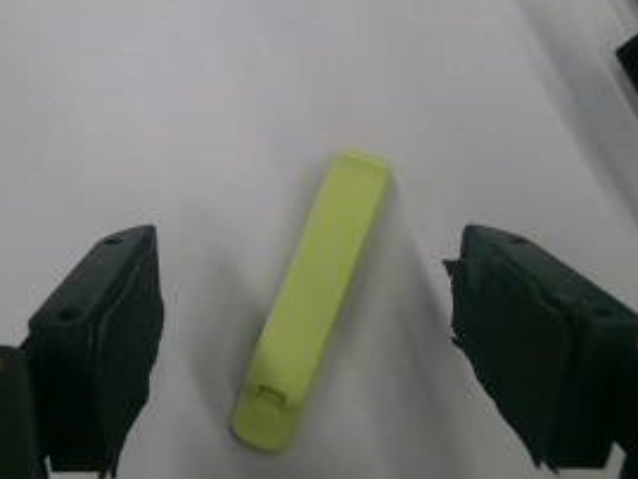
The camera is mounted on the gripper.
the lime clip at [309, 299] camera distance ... 11 cm
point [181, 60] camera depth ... 13 cm
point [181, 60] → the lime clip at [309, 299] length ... 7 cm
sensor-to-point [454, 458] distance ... 11 cm
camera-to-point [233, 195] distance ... 12 cm
